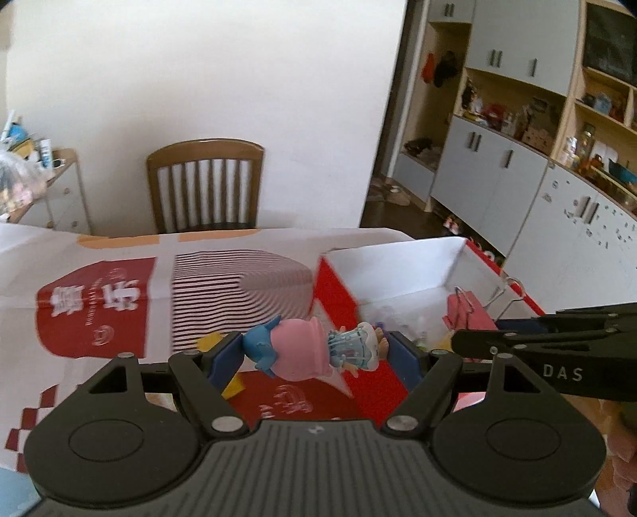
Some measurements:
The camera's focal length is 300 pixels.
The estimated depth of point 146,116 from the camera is 87.1 cm.
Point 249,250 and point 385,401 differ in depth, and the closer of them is point 385,401.
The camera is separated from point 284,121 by 107.8 cm.
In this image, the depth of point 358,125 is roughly 118.2 cm.
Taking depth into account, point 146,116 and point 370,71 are 90.4 cm apart.
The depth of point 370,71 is 103.6 cm.
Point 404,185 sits 292.8 cm from the camera.
